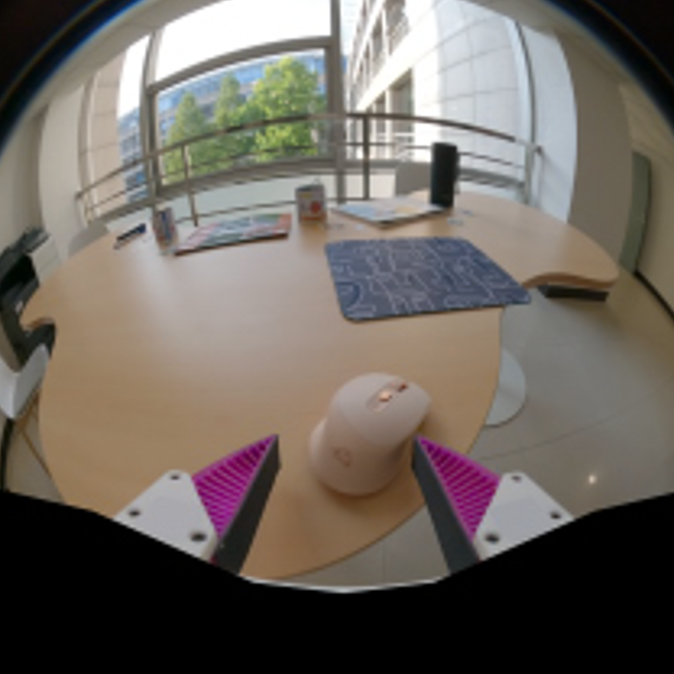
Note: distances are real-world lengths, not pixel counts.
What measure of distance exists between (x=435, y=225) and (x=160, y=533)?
0.710m

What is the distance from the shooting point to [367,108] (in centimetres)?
145.1

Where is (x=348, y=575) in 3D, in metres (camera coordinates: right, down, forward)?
(0.030, 0.754, 0.651)

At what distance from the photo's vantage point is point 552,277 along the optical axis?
445 mm

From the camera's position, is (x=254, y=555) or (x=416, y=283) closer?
(x=254, y=555)

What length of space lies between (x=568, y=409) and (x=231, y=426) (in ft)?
4.985

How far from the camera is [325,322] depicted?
1.102 feet

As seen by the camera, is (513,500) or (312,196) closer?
(513,500)

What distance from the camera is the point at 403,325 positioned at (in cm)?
32.4

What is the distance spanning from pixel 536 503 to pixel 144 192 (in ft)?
8.906

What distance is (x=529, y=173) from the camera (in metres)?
1.559

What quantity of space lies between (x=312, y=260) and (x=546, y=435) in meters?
1.231

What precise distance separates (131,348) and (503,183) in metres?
2.507

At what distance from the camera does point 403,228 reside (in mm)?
593

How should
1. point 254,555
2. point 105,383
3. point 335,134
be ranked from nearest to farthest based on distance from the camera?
1. point 254,555
2. point 105,383
3. point 335,134

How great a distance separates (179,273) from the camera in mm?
476

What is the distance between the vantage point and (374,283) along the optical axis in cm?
39.7

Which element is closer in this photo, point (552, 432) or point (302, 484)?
point (302, 484)

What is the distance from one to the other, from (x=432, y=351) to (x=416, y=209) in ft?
1.805

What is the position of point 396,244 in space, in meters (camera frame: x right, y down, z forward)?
(0.113, -0.175, 0.509)

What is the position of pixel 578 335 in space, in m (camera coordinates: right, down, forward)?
(1.701, -0.010, 1.445)

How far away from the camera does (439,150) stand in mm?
667

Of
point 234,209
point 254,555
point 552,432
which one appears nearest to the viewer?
point 254,555
